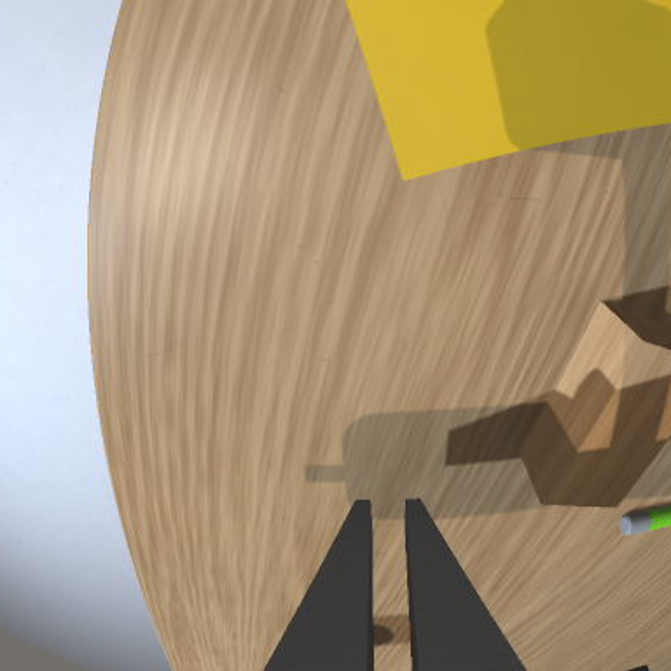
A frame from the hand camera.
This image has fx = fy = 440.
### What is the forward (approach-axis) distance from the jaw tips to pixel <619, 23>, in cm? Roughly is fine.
2 centimeters

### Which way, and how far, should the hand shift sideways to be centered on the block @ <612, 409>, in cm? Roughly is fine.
right by 6 centimeters

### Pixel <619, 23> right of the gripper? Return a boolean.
true

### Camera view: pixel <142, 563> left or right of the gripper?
left

